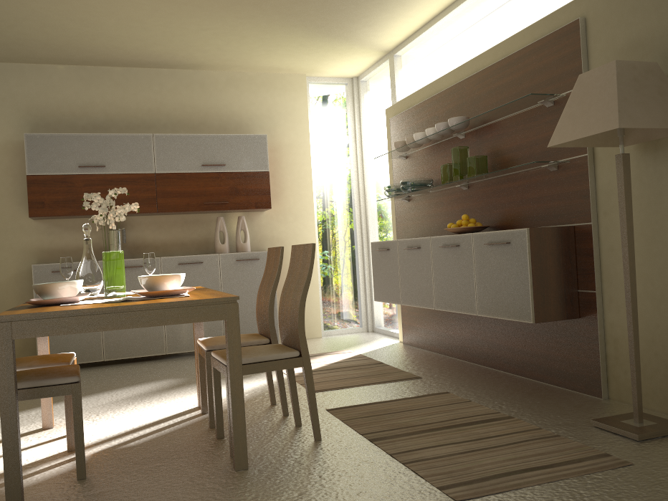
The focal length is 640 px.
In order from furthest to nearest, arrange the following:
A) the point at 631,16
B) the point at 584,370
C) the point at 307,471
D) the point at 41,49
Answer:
the point at 41,49 → the point at 584,370 → the point at 631,16 → the point at 307,471

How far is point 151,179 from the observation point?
631cm

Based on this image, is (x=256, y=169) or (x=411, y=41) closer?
(x=411, y=41)

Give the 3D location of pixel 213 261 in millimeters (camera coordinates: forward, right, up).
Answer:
(6487, -1223, -110)

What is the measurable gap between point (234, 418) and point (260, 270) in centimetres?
381

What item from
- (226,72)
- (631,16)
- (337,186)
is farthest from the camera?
(337,186)

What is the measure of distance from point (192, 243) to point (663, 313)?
473 centimetres

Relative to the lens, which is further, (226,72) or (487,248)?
(226,72)

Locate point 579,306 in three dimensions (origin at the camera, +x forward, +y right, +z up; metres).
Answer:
(3.88, 1.50, -0.34)

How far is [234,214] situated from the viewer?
6910 mm

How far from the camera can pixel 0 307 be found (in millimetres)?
6158

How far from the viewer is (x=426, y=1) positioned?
17.3 feet

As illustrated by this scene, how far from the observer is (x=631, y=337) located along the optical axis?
3.11 metres

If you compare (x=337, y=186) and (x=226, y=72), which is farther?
(x=337, y=186)

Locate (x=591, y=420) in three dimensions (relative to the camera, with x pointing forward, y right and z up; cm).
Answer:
(321, 131, -86)

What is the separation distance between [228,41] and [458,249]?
3060 millimetres

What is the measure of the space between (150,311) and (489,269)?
230cm

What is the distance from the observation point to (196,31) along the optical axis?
18.6 ft

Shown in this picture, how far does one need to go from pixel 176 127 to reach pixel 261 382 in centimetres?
317

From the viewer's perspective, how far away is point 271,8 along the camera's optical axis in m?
5.23

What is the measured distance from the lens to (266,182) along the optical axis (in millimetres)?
6682

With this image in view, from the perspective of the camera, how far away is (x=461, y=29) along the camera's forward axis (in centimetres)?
527

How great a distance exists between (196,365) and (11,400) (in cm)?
162
